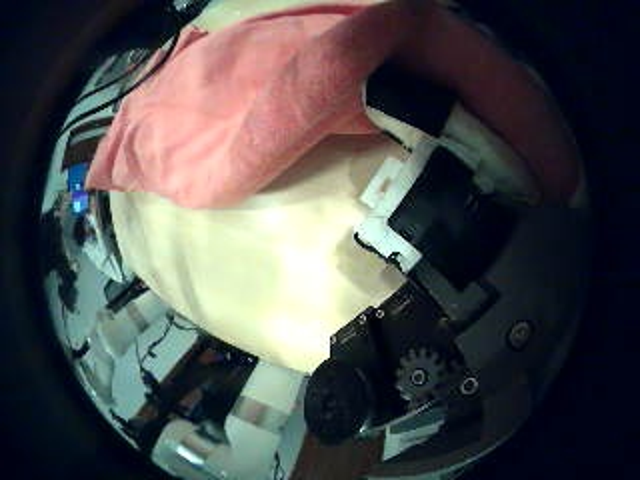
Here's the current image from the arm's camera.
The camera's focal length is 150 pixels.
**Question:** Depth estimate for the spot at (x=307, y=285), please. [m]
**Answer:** 0.131 metres

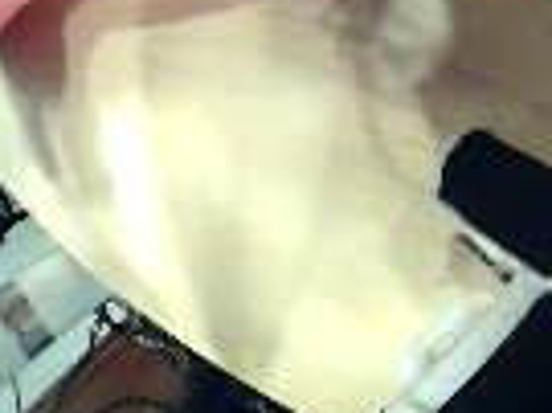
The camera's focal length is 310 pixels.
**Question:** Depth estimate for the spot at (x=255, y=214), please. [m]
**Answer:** 0.138 metres

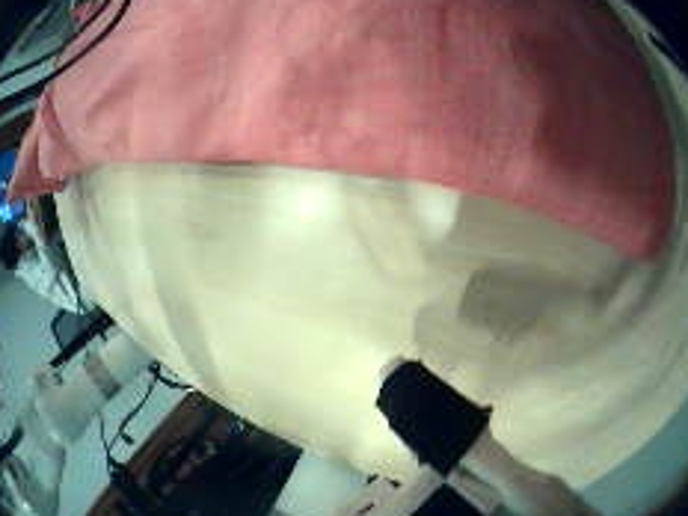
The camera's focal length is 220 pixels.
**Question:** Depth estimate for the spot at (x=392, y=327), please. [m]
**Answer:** 0.092 metres

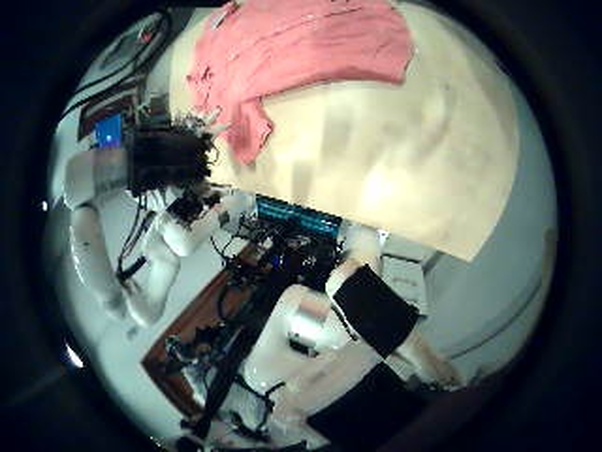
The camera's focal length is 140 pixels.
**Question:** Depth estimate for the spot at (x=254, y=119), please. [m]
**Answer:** 0.284 metres

